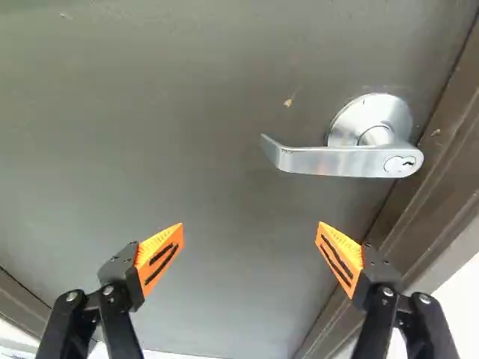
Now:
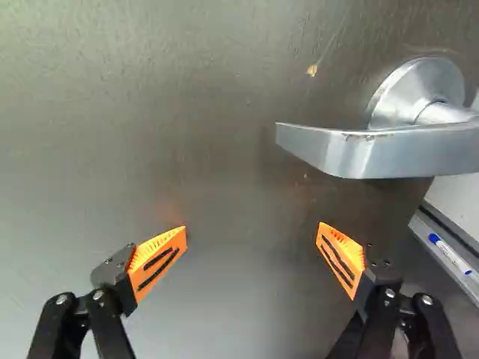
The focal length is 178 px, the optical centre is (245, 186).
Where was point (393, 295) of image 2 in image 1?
on the gripper
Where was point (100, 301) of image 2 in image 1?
on the gripper
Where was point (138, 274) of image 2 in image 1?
moved
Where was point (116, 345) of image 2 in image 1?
on the gripper
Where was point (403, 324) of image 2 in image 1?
on the gripper
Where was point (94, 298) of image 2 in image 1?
on the gripper
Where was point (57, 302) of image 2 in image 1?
on the gripper
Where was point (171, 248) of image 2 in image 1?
on the gripper
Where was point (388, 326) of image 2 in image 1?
on the gripper
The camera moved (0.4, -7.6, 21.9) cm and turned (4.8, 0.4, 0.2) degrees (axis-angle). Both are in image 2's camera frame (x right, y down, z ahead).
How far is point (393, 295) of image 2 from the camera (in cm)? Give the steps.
Match in image 1: it moves with the camera, so can't triangulate
Depth: about 10.0 cm
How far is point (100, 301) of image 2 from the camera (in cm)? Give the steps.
Match in image 1: it moves with the camera, so can't triangulate
Depth: about 9.5 cm
